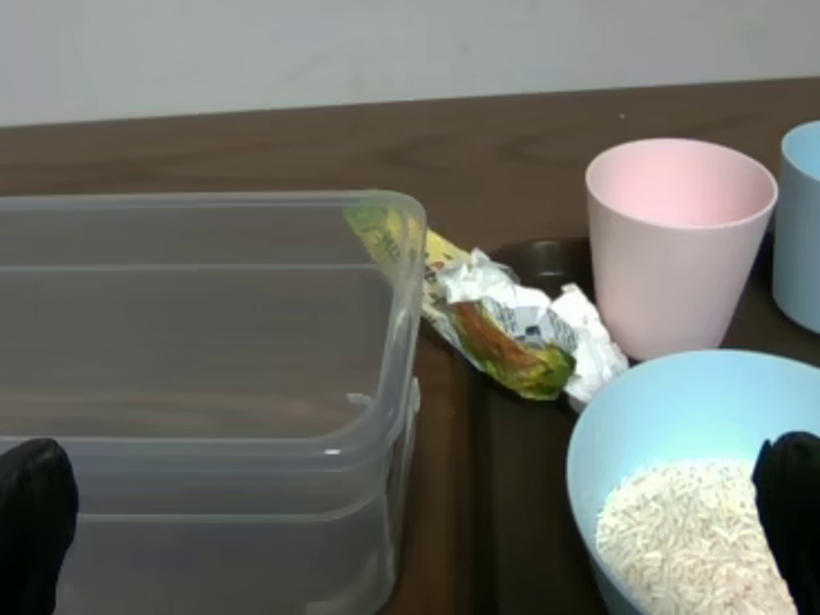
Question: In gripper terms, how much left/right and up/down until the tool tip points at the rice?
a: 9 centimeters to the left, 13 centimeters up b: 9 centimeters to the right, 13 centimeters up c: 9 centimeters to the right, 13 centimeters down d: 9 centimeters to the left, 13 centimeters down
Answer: c

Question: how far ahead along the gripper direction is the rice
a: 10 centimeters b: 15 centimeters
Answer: a

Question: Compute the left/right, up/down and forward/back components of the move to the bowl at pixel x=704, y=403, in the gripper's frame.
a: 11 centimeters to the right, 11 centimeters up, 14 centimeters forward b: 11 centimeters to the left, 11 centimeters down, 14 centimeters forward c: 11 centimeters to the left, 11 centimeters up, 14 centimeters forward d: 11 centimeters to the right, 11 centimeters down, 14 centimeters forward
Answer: d

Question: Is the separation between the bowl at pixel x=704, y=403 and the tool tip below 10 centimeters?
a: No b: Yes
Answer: a

